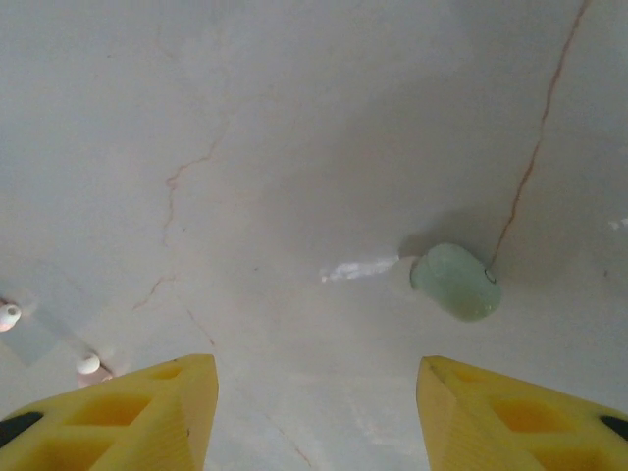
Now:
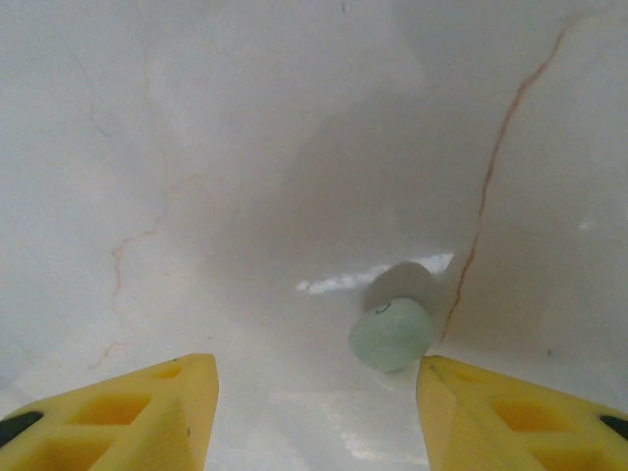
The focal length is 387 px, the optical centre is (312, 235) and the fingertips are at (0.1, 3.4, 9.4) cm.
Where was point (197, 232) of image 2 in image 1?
[252, 156]
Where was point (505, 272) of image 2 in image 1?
[565, 184]
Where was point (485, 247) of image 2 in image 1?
[545, 158]
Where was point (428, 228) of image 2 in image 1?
[486, 141]
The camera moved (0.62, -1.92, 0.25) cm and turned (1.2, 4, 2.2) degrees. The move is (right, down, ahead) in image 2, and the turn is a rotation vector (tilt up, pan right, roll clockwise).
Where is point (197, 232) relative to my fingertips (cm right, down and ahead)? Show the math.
Match in image 1: (252, 156)
Lens distortion: small
Corrected for the turn = (252, 156) rotated by (-1.2, -4, -2.2) degrees = (221, 166)
Disparity in y = 166 - 232 = -66 px
Pixels from centre = 166 - 235 = -69 px
Depth = (focal length × move down - pixels from centre × move ahead) / disparity = (387 × (-1.92) - (-69) × 0.25) / (-66) = (-743.04 - (-17.25)) / (-66) = -725.79 / (-66) = 11.0 cm
Right of the camera = (x - centre x) × depth / focal length = (197 - 312) × 11.0 / 387 = -3.3 cm
Down from the camera = (y - centre y) × depth / focal length = (232 - 235) × 11.0 / 387 = -0.1 cm
Offset = (right, down, depth) - fingertips = (-3.3, -0.1, 11.0) - (0.1, 3.4, 9.4) = (-3.4, -3.5, 1.6) cm
Would the fingertips close on that exact spot? no
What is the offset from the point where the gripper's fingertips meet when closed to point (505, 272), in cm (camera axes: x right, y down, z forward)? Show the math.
Match in image 1: (565, 184)
Lens distortion: small
Corrected for the turn = (565, 184) rotated by (-1.2, -4, -2.2) degrees = (526, 185)
Disparity in y = 185 - 272 = -87 px
Pixels from centre = 185 - 235 = -50 px
Depth = (focal length × move down - pixels from centre × move ahead) / disparity = (387 × (-1.92) - (-50) × 0.25) / (-87) = (-743.04 - (-12.5)) / (-87) = -730.54 / (-87) = 8.4 cm
Right of the camera = (x - centre x) × depth / focal length = (505 - 312) × 8.4 / 387 = 4.2 cm
Down from the camera = (y - centre y) × depth / focal length = (272 - 235) × 8.4 / 387 = 0.8 cm
Offset = (right, down, depth) - fingertips = (4.2, 0.8, 8.4) - (0.1, 3.4, 9.4) = (4.1, -2.6, -1.0) cm
Would the fingertips close on that exact spot? no
